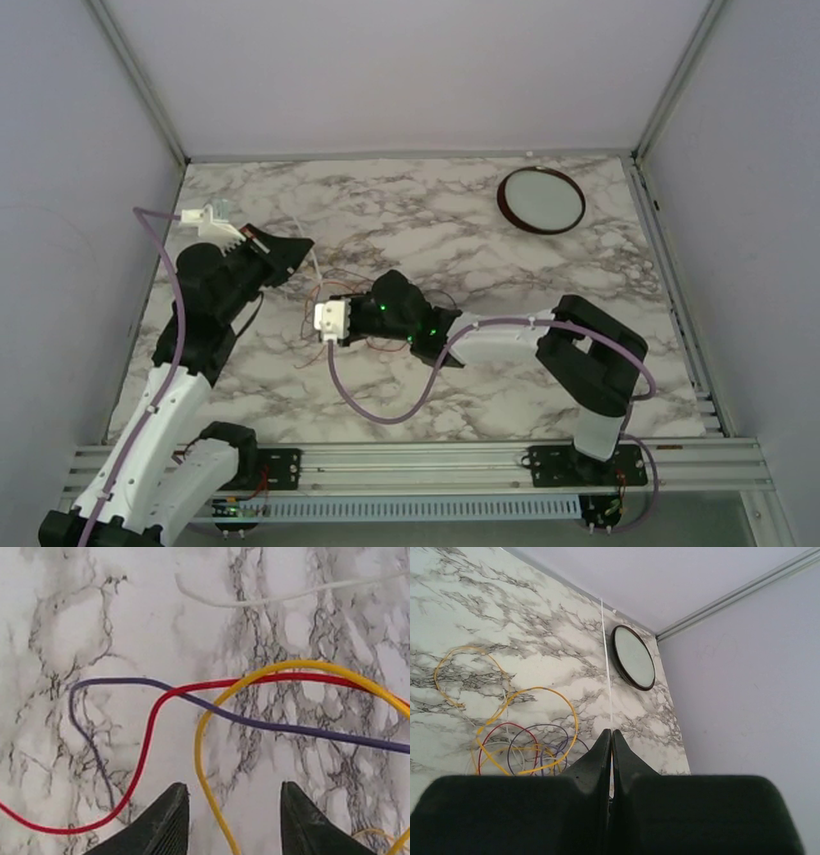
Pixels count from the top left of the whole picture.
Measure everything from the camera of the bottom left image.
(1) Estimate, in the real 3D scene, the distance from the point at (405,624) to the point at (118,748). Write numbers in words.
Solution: thirty centimetres
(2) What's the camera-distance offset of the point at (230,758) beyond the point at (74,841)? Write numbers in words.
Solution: six centimetres
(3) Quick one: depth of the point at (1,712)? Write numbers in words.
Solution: twenty-six centimetres
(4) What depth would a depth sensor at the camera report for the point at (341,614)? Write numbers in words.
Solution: forty-one centimetres
